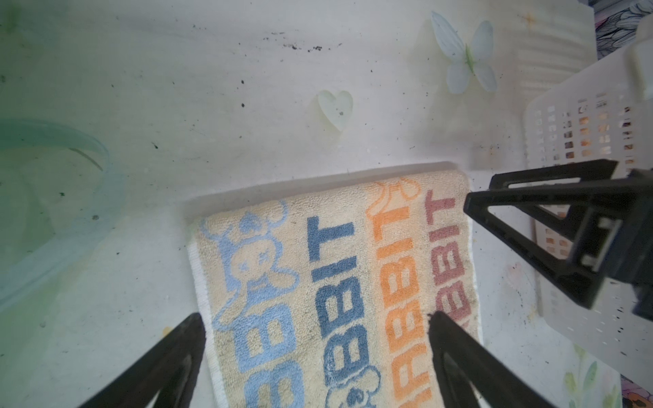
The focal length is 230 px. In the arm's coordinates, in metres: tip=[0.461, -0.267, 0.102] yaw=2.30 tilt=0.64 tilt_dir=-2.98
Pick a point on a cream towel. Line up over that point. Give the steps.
Cream towel: at (325, 274)
Going straight down, the gripper lands at: (273, 275)
Gap right in the image ≈ 0.042 m
Gap up in the image ≈ -0.003 m
Image right, in the arm's axes = (cos(yaw), sin(yaw)) = (cos(2.30), sin(2.30)) = (-0.666, 0.746)
Image up, in the arm's axes = (-sin(yaw), cos(yaw)) = (-0.746, -0.666)
Move = gap right × image right + gap up × image up = 0.042 × (-0.666, 0.746) + (-0.003) × (-0.746, -0.666) = (-0.026, 0.033) m
Goal = tip + move = (0.461, -0.267) + (-0.026, 0.033) = (0.435, -0.234) m
Length of the move = √((-0.026)² + 0.033²) = 0.042 m
Already lined up (within 0.02 m)? 0.042 ≥ 0.02, so no
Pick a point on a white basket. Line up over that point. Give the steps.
White basket: at (588, 121)
Going straight down, the gripper lands at: (273, 275)
Gap right in the image ≈ 0.303 m
Gap up in the image ≈ 0.129 m
Image right, in the arm's axes = (cos(yaw), sin(yaw)) = (cos(2.30), sin(2.30)) = (-0.666, 0.746)
Image up, in the arm's axes = (-sin(yaw), cos(yaw)) = (-0.746, -0.666)
Move = gap right × image right + gap up × image up = 0.303 × (-0.666, 0.746) + 0.129 × (-0.746, -0.666) = (-0.298, 0.140) m
Goal = tip + move = (0.461, -0.267) + (-0.298, 0.140) = (0.163, -0.127) m
Length of the move = √((-0.298)² + 0.140²) = 0.329 m
Already lined up (within 0.02 m)? 0.329 ≥ 0.02, so no
